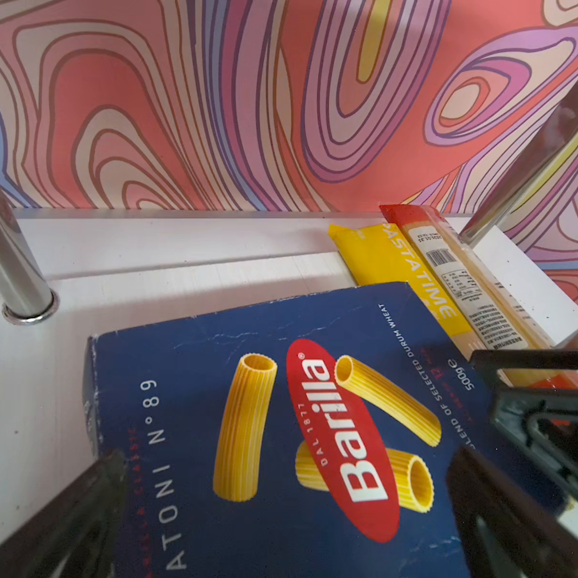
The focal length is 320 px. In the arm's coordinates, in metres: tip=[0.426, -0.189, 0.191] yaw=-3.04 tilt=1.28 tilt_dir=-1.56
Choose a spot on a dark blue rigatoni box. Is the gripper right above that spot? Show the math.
Dark blue rigatoni box: pixel (294, 528)
Going straight down, the gripper lands at: (250, 510)
Offset right in the picture ≈ 0.018 m
Offset up in the picture ≈ -0.004 m
Picture right, in the arm's axes = (cos(yaw), sin(yaw)) = (cos(-3.04), sin(-3.04)) = (-0.995, -0.101)
Picture up, in the arm's axes = (-sin(yaw), cos(yaw)) = (0.101, -0.995)
Move = offset right · picture right + offset up · picture up = 0.018 · (-0.995, -0.101) + (-0.004) · (0.101, -0.995) = (-0.018, 0.002) m
Target = tip + move = (0.426, -0.189) + (-0.018, 0.002) = (0.408, -0.187) m
Length of the move = √((-0.018)² + 0.002²) = 0.018 m
Lined up (within 0.02 m)? 0.018 < 0.02, so yes
